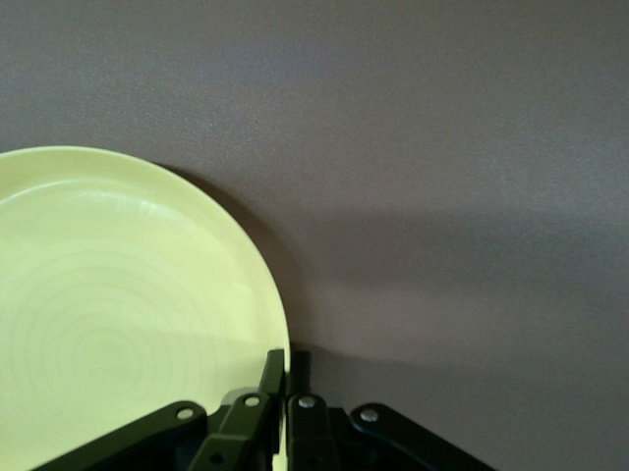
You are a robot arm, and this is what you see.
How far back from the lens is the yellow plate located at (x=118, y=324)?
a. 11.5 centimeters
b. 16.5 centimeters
b
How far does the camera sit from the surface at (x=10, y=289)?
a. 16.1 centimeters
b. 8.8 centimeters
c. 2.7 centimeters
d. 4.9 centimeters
a
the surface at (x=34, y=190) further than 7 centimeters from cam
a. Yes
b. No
a
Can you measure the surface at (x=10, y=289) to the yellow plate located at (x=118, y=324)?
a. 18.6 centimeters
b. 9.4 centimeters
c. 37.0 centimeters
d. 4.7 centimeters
d
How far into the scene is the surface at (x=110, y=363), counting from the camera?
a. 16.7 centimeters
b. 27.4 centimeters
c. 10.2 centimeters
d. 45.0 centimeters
a
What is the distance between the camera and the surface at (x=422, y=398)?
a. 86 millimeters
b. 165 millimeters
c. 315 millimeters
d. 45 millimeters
b
